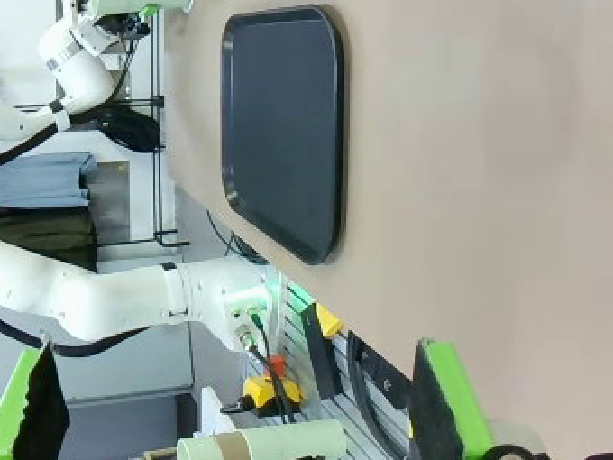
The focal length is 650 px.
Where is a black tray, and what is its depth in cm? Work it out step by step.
Position in the image: (282, 89)
Edges: (283, 9), (283, 244)
Apparent span = 244 - 9 = 235 px
True span ≈ 26.6 cm
Depth = focal length · true span / apparent span = 650 · 26.6 / 235 = 73.6 cm
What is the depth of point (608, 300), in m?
0.316
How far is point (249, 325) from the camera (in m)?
1.153
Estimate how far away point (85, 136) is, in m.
4.518
